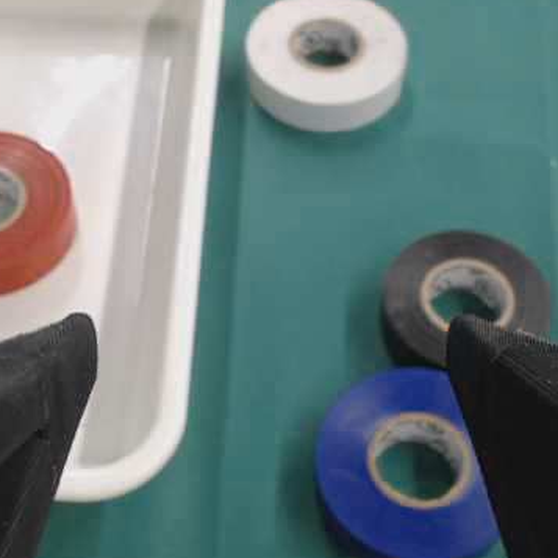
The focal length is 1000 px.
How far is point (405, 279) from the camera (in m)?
0.40
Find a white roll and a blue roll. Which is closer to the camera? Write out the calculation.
White roll: pixel (325, 49), depth ≈ 49.4 cm
Blue roll: pixel (408, 536), depth ≈ 33.9 cm
Comparison: 33.9 < 49.4
Closer to the camera: blue roll
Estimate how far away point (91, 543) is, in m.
0.36
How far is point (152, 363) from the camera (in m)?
0.37
